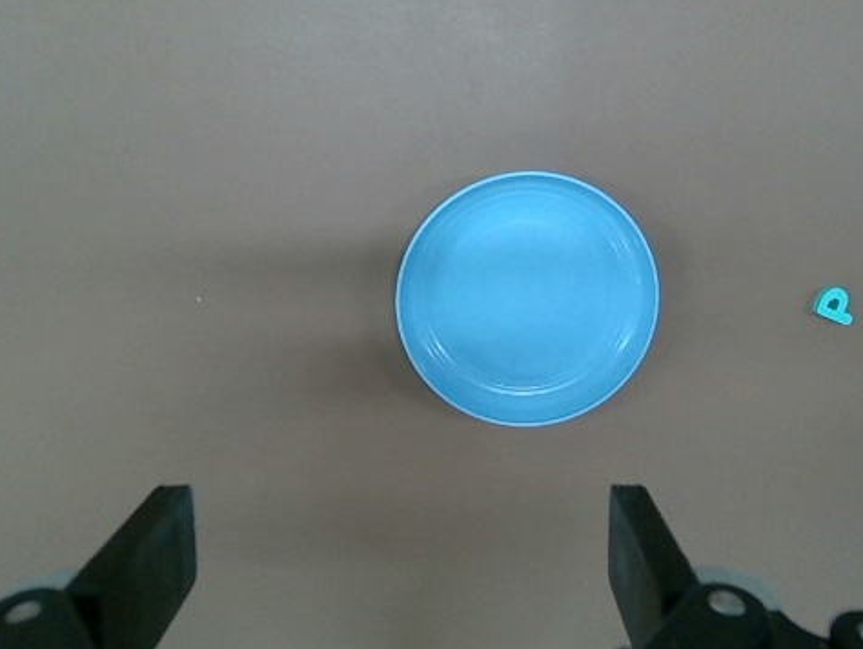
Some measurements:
distance camera to the blue plate ... 54.4 centimetres
the blue plate span across ... 19.6 centimetres
